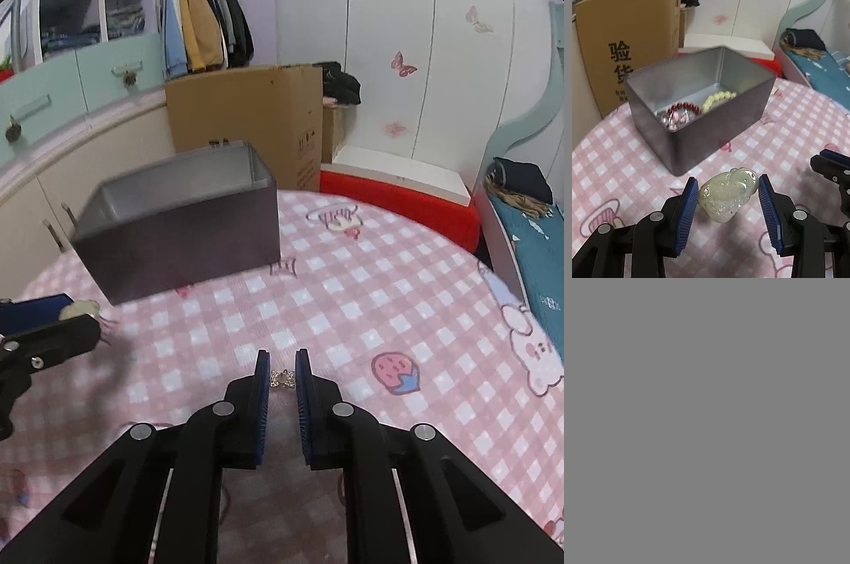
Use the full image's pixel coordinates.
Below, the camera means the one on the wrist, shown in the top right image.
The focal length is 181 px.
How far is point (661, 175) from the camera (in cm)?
17.0
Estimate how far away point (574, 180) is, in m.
0.142
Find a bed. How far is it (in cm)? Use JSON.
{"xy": [837, 78], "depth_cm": 110.3}
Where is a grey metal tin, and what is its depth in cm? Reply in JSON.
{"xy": [724, 131], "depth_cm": 17.7}
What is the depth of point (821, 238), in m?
0.059
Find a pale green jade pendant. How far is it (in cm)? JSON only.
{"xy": [728, 197], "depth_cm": 11.1}
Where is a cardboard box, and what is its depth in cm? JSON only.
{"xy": [628, 41], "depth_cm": 59.5}
